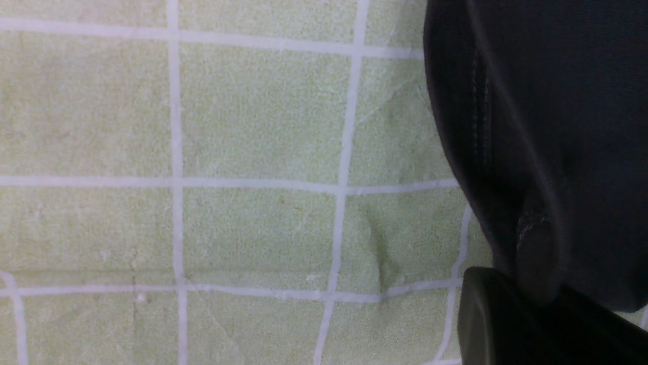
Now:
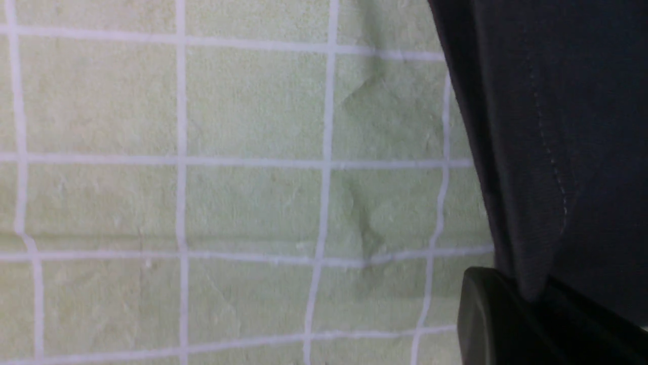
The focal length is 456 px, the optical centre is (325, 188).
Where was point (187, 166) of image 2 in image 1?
[184, 189]
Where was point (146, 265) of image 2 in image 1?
[140, 300]
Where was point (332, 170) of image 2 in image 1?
[348, 194]
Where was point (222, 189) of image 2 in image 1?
[225, 215]
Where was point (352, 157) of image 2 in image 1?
[376, 179]
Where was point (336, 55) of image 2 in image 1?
[363, 58]
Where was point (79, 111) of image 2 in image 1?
[54, 128]
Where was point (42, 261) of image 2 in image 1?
[23, 298]
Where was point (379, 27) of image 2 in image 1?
[418, 28]
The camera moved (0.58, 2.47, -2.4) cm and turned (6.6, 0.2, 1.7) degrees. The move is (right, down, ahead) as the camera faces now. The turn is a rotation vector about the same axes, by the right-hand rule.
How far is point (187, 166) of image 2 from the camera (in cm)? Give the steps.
Same point in image 1: (184, 189)
Lens distortion: small
With the camera's turn undone = (184, 189) rotated by (-6.6, -0.2, -1.7) degrees = (182, 246)
Parallax in y = 246 − 166 = 80 px
Pixels from centre = 246 − 188 = 58 px
Depth = (focal length × move down − pixels from centre × move ahead) ÷ parallax = (456 × 2.47 − 58 × (-2.4)) ÷ 80 = (1126.32 − (-139.2)) ÷ 80 = 1265.52 ÷ 80 = 15.8 cm
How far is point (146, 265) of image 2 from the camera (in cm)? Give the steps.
Same point in image 1: (140, 300)
Lens distortion: small
With the camera's turn undone = (140, 300) rotated by (-6.6, -0.2, -1.7) degrees = (136, 364)
Parallax in y = 364 − 265 = 99 px
Pixels from centre = 364 − 188 = 176 px
Depth = (focal length × move down − pixels from centre × move ahead) ÷ parallax = (456 × 2.47 − 176 × (-2.4)) ÷ 99 = (1126.32 − (-422.4)) ÷ 99 = 1548.72 ÷ 99 = 15.6 cm
